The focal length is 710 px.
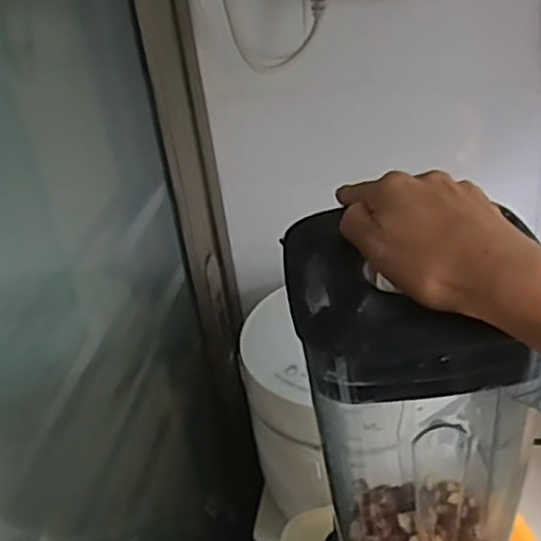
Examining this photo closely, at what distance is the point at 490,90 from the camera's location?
762 mm

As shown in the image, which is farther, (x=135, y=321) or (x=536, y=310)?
(x=135, y=321)

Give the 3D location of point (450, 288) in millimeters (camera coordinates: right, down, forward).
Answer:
(75, 8, 292)

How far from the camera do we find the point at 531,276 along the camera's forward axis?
0.895 ft

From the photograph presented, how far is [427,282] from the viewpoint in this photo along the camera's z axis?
0.298 m

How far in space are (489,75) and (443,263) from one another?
530 millimetres

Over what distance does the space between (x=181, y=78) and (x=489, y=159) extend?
0.364 metres

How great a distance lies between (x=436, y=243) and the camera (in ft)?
0.982

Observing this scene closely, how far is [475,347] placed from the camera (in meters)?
0.317

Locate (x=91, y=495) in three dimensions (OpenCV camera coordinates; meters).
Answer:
(-0.183, 0.231, 0.765)

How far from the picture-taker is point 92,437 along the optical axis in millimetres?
772

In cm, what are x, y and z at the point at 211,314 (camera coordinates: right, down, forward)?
(-6.7, 5.0, 82.9)

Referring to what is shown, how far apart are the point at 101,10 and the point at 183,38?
11.3 centimetres

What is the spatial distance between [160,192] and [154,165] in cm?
2.9

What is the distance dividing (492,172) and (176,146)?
37.0 centimetres

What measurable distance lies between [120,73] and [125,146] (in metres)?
0.072

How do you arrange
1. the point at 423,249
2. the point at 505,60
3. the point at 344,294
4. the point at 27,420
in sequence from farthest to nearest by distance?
the point at 27,420 → the point at 505,60 → the point at 344,294 → the point at 423,249

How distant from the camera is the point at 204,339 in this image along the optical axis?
2.691 ft

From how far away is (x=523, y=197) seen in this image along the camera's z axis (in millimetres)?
812

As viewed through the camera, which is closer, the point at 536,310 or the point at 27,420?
the point at 536,310

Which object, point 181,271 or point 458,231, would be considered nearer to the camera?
point 458,231

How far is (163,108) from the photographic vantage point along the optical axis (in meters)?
0.686

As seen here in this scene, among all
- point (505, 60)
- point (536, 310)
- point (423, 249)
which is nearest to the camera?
point (536, 310)
